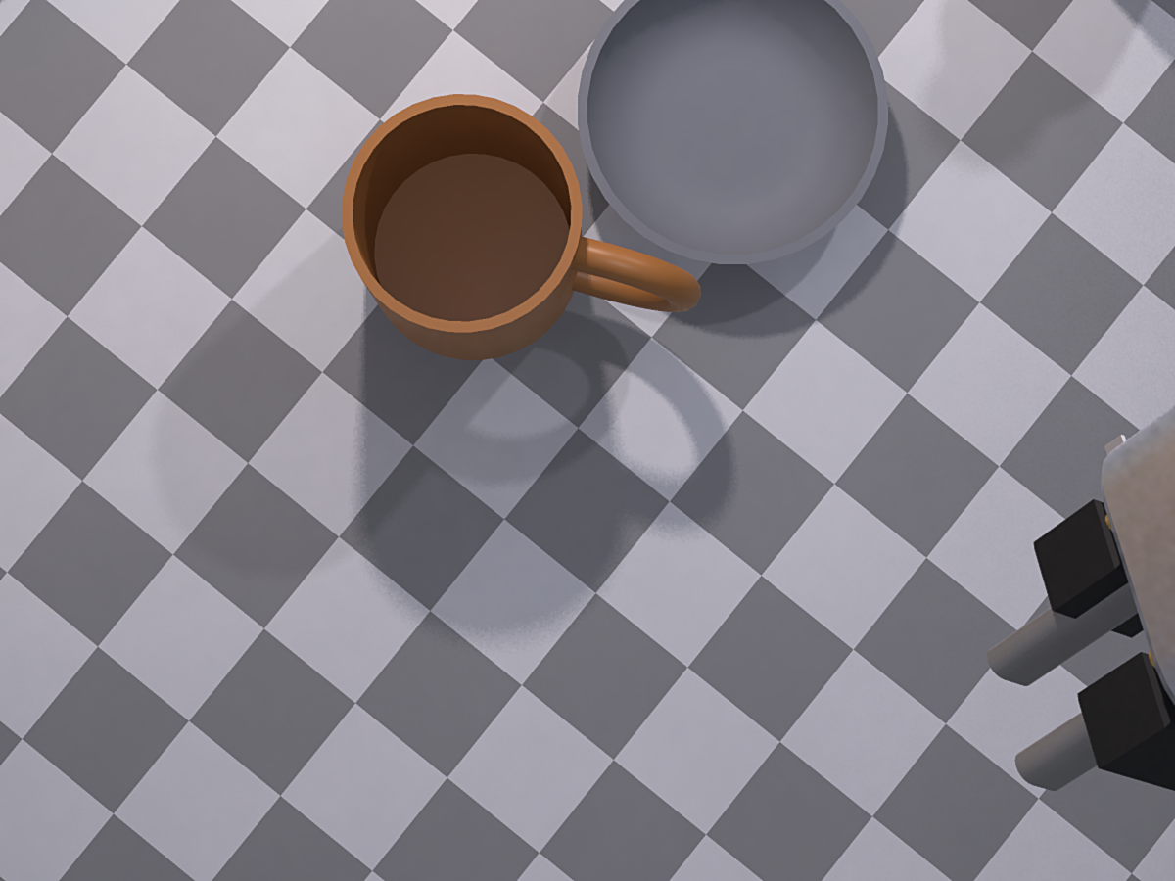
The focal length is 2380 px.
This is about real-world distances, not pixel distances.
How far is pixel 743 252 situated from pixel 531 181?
0.228 ft

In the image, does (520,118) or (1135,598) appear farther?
(520,118)

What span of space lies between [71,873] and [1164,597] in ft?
1.219

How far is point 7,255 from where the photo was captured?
72.8 centimetres

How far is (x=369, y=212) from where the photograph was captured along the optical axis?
0.697 metres

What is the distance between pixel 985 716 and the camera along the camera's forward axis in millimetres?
720

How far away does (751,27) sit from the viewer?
728 millimetres

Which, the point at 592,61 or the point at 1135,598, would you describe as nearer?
the point at 1135,598

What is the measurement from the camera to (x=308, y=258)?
728mm

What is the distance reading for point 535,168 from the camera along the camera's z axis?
28.11 inches

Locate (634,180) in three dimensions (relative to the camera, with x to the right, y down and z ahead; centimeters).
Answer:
(1.4, -7.9, 72.1)

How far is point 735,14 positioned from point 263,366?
179 millimetres

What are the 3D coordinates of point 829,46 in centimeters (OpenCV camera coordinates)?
(7.3, -11.9, 72.1)

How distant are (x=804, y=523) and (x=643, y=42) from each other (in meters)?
0.154

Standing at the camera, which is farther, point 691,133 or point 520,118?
point 691,133

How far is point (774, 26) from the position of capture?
726mm

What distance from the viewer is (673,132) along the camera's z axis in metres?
0.727
